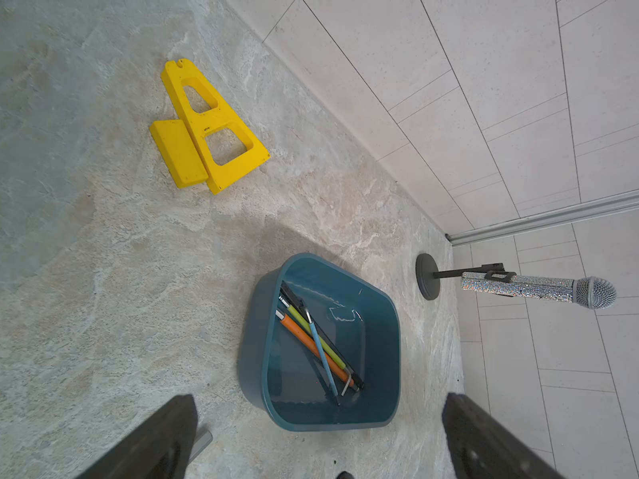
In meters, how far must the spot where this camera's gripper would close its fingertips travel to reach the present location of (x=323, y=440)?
0.306

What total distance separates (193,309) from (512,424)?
80.4 centimetres

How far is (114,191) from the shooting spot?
0.761ft

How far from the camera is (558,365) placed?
62.8cm

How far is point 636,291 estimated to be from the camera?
0.595 metres

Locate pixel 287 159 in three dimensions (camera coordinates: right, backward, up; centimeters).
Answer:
(-4.7, -39.5, 10.9)

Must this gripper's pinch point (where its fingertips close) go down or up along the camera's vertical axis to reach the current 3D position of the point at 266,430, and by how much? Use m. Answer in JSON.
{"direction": "down", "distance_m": 0.140}

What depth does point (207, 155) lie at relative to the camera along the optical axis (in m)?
0.286

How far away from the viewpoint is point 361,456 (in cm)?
37.7

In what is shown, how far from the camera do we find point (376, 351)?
0.412 m

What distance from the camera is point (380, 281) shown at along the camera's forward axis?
0.515 m

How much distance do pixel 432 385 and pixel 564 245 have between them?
1.687 ft

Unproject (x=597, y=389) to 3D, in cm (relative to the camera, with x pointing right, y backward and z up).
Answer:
(61.7, -57.3, -31.1)

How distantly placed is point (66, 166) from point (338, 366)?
0.350m

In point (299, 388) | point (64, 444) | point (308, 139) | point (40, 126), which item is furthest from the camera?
point (308, 139)

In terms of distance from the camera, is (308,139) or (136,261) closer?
(136,261)

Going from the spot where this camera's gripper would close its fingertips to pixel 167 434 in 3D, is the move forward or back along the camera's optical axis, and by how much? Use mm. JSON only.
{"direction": "back", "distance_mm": 20}

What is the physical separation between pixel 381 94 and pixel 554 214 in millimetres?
611

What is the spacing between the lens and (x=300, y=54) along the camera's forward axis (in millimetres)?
443

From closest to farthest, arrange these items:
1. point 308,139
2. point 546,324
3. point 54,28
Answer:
1. point 54,28
2. point 308,139
3. point 546,324

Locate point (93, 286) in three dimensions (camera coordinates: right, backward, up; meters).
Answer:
(-0.175, -0.208, -0.034)

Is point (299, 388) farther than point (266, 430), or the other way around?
point (299, 388)

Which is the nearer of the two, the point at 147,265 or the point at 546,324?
the point at 147,265

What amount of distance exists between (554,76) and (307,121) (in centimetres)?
40.2

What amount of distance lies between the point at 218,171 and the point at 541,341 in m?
0.833

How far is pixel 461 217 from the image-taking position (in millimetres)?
796

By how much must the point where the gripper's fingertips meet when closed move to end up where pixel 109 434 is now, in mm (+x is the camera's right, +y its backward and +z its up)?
(-157, -100, -80)
